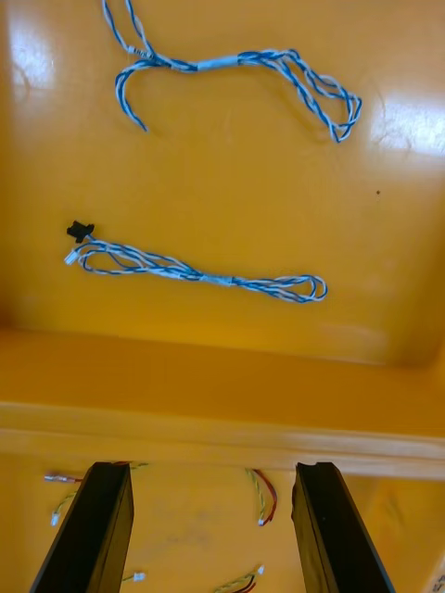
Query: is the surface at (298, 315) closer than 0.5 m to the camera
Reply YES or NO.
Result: YES
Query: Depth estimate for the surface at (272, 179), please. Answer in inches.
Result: Roughly 7.9 in.
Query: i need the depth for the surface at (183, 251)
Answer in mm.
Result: Approximately 212 mm.
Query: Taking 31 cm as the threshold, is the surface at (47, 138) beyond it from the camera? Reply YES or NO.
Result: NO
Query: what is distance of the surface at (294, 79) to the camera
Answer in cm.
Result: The depth is 18.3 cm.
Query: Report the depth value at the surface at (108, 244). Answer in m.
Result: 0.206 m or so.
